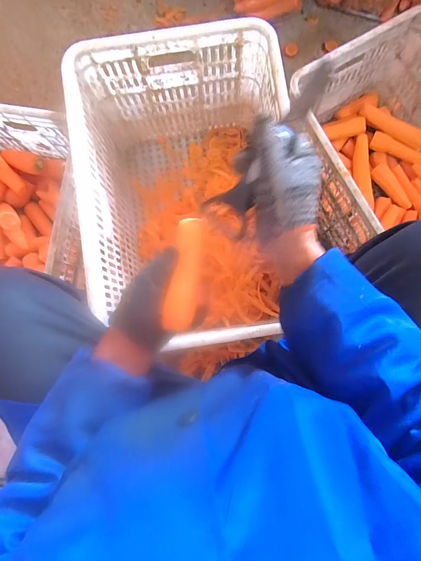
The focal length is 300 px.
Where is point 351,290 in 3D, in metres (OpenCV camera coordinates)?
(0.142, 0.011, 0.301)

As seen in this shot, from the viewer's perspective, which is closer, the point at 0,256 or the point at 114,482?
the point at 114,482

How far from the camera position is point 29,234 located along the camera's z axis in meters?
0.847

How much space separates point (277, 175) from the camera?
30.2cm

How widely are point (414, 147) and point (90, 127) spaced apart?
80.2 centimetres

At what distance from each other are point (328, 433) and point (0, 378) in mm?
402

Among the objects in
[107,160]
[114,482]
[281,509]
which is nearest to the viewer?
[281,509]

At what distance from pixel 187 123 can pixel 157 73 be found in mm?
195

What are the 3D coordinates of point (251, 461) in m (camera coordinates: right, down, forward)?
(0.030, 0.132, 0.217)

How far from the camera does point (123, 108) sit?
79.1cm

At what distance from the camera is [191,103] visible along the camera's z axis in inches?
31.55

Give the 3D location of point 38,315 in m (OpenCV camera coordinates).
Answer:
(-0.226, 0.047, 0.407)

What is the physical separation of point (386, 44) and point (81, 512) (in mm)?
1012

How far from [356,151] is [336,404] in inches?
32.15

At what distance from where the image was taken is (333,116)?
899 mm

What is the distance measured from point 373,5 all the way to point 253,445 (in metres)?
1.268

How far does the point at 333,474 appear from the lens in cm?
18.2

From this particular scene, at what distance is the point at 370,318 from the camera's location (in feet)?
0.986

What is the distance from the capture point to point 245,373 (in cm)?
32.6

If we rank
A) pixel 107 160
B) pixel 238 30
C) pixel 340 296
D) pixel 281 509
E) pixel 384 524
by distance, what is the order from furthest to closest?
pixel 107 160 > pixel 238 30 > pixel 340 296 > pixel 281 509 > pixel 384 524

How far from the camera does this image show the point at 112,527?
19.6cm

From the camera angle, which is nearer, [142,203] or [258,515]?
[258,515]
